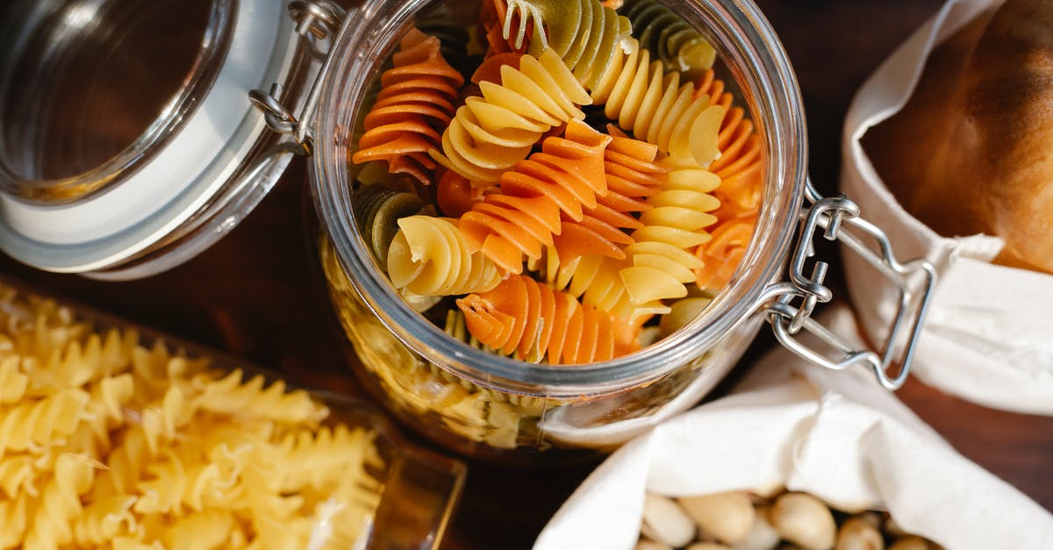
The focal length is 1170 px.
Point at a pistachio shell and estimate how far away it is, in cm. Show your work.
Pixel: (721, 514)
Edge pixels: (680, 504), (752, 523)
Apparent size = √((752 − 680)² + (523 − 504)²) = 74 px
Actual size ≈ 1.9 cm
Depth = focal length × actual size / apparent size = 1170 × 1.9 / 74 = 30.0 cm
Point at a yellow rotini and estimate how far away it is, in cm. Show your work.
Pixel: (510, 117)
Edge pixels: (444, 166), (569, 71)
Apparent size = √((569 − 444)² + (166 − 71)²) = 157 px
Actual size ≈ 3.1 cm
Depth = focal length × actual size / apparent size = 1170 × 3.1 / 157 = 23.1 cm
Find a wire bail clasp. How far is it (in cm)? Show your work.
Pixel: (816, 293)
Edge pixels: (807, 183), (898, 388)
Apparent size = √((898 − 807)² + (388 − 183)²) = 224 px
Actual size ≈ 5.0 cm
Depth = focal length × actual size / apparent size = 1170 × 5.0 / 224 = 26.1 cm
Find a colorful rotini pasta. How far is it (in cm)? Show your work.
Pixel: (541, 324)
Edge pixels: (457, 303), (630, 345)
Apparent size = √((630 − 457)² + (345 − 303)²) = 178 px
Actual size ≈ 3.6 cm
Depth = focal length × actual size / apparent size = 1170 × 3.6 / 178 = 23.7 cm
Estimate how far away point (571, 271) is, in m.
0.239
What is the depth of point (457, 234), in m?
0.227
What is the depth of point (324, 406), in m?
0.303
